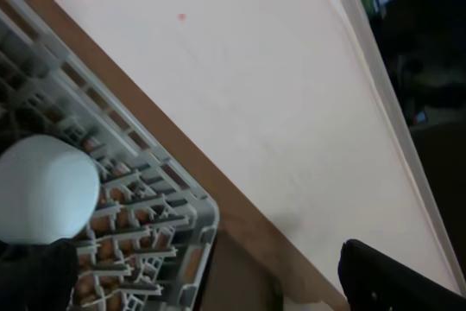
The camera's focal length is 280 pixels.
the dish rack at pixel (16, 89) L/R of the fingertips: Left.
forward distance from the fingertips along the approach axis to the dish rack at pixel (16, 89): 28.8 cm.
